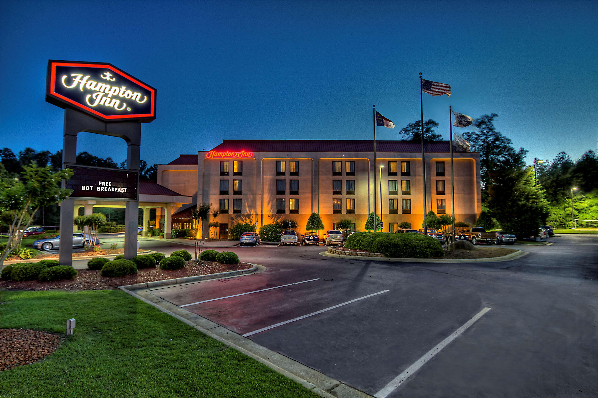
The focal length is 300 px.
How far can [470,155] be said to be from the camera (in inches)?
1762

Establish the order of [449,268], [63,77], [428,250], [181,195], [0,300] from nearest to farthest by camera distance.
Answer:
1. [0,300]
2. [63,77]
3. [449,268]
4. [428,250]
5. [181,195]

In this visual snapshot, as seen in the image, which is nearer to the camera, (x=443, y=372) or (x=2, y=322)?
(x=443, y=372)

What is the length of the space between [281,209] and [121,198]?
29212 millimetres

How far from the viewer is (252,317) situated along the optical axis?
7.45m

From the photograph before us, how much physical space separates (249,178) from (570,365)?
39.9 metres

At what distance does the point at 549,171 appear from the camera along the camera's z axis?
77875 mm

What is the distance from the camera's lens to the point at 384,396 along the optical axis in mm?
4168

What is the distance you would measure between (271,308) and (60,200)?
5532 millimetres

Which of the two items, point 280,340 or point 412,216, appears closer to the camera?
point 280,340

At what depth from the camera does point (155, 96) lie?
15258mm

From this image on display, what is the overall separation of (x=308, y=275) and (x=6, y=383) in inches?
410

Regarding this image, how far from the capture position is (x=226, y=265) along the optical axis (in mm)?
14539

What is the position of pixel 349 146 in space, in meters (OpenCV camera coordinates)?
(7.55, -7.88, 45.59)

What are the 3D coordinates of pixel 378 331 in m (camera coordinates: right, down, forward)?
(1.76, 2.91, 6.63)

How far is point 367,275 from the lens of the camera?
13.5 m

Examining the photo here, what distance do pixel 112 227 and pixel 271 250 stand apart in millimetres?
41147

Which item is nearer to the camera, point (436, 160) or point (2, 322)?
point (2, 322)

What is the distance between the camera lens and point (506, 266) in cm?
1627

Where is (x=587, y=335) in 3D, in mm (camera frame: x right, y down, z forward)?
(6073, 2890, 6363)

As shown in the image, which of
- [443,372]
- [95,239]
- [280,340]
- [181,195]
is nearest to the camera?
[443,372]

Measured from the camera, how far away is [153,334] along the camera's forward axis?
599cm

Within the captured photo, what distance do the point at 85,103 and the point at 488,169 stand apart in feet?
213
